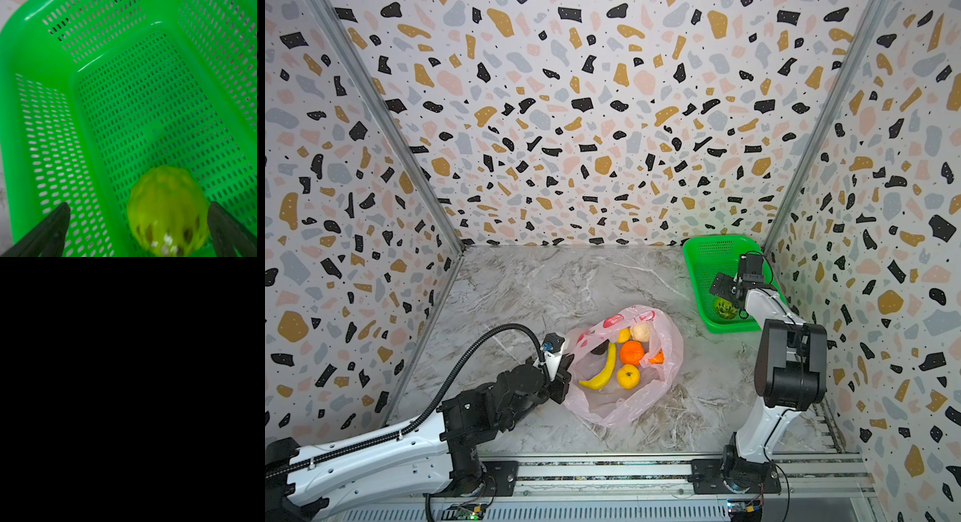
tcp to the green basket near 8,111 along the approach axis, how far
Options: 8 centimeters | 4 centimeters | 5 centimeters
8 centimeters

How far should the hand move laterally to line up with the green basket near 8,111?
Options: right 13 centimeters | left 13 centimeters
left 13 centimeters

